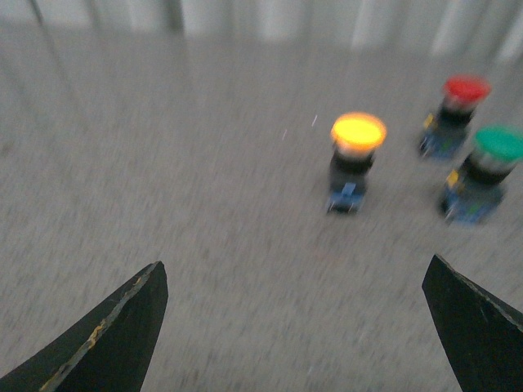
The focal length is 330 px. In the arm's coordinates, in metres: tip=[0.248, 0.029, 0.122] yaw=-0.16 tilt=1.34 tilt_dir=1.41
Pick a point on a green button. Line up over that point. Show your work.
Green button: pixel (500, 140)
Where the gripper would land: (277, 384)
Offset right in the picture ≈ 0.160 m
Offset up in the picture ≈ 0.134 m
Picture right, in the arm's axes = (cos(yaw), sin(yaw)) = (cos(-0.16), sin(-0.16)) = (0.987, -0.159)
Picture up, in the arm's axes = (-sin(yaw), cos(yaw)) = (0.159, 0.987)
Move = offset right · picture right + offset up · picture up = 0.160 · (0.987, -0.159) + 0.134 · (0.159, 0.987) = (0.179, 0.107) m
New position = tip + move = (0.248, 0.029) + (0.179, 0.107) = (0.427, 0.136) m
Distance to move = √(0.179² + 0.107²) = 0.209 m
Lined up to begin with (within 0.02 m)? 0.209 ≥ 0.02, so no
